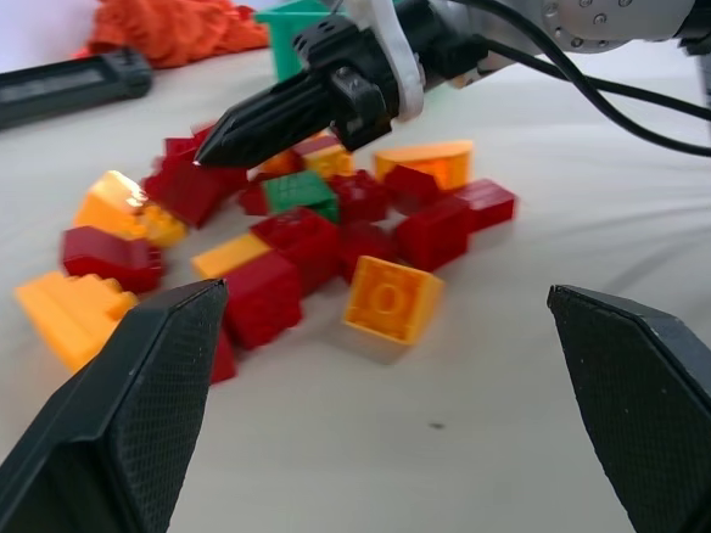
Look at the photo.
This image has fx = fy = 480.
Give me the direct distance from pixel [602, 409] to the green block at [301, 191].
Between pixel [602, 409] and the green block at [301, 191], the distance is 20.6 centimetres.
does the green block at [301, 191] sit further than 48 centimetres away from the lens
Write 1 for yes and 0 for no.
0
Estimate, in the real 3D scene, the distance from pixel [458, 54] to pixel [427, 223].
The 3D distance between pixel [458, 54] and pixel [427, 223] comes to 8.8 centimetres.
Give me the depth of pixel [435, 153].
The distance between the lens and pixel [435, 153] is 30.2 centimetres.
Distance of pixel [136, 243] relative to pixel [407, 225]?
The estimated distance from pixel [136, 243] to pixel [407, 225] is 14.4 centimetres.
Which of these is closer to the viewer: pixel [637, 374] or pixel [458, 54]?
Of pixel [637, 374] and pixel [458, 54], the lower depth value goes to pixel [637, 374].
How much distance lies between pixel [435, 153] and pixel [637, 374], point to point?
A straight line from pixel [435, 153] to pixel [637, 374] would be 24.5 centimetres long.
